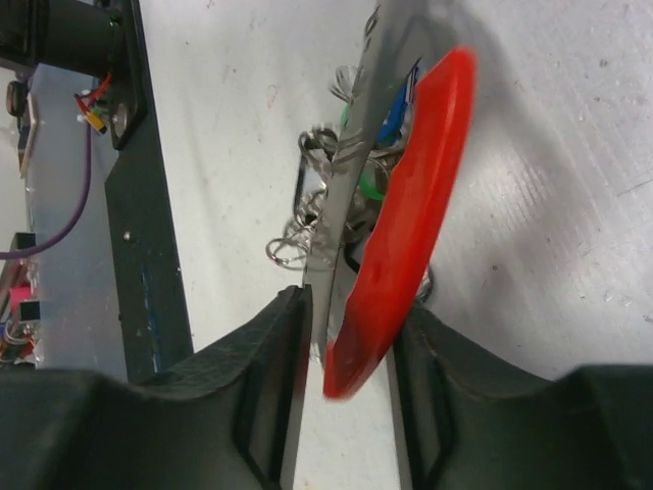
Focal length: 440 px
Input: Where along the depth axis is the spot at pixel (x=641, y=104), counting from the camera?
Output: About 11.4 centimeters.
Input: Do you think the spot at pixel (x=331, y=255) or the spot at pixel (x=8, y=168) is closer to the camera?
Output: The spot at pixel (x=331, y=255) is the nearer one.
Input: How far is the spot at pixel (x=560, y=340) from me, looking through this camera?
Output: It's 12.8 centimeters away.
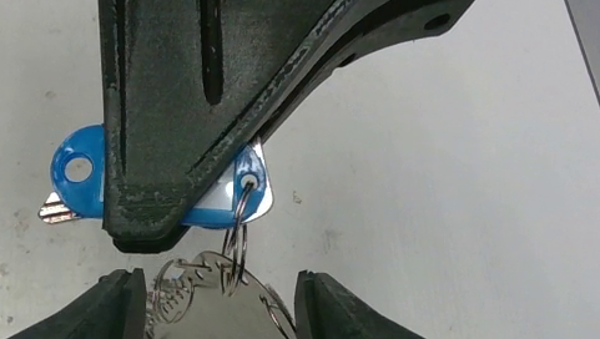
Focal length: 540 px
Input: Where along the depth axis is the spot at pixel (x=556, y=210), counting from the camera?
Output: About 45.6 centimeters.
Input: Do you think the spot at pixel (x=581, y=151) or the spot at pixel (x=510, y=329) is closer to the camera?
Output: The spot at pixel (x=510, y=329) is the nearer one.
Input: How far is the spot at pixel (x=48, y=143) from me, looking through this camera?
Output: It's 37.1 centimeters away.
